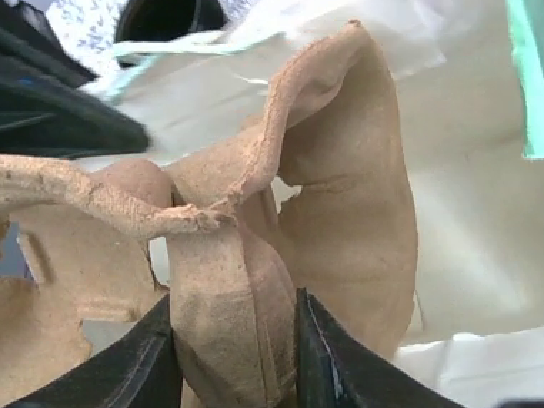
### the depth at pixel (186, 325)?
122mm.

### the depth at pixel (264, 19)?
184mm.

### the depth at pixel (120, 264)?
145mm.

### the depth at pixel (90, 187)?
110mm.

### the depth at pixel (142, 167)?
132mm.

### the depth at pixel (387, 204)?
173mm.

